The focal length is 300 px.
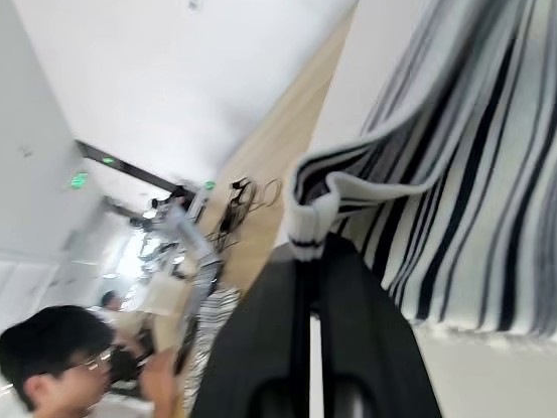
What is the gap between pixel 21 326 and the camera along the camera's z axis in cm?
69.7

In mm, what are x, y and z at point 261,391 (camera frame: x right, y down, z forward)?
(-3, 32, 51)

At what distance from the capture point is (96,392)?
0.703 m

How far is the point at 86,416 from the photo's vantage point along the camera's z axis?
687mm

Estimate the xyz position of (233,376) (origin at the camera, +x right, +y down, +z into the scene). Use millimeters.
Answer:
(-8, 30, 53)

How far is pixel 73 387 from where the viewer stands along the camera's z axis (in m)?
0.677

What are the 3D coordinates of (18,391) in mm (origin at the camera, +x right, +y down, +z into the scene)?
(-570, 400, 659)

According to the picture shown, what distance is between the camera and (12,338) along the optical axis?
2.219 ft

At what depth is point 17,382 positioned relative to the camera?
0.656 meters

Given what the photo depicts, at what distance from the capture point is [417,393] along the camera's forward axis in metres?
0.047

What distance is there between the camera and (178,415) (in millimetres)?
688

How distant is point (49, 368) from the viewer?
66.7 centimetres
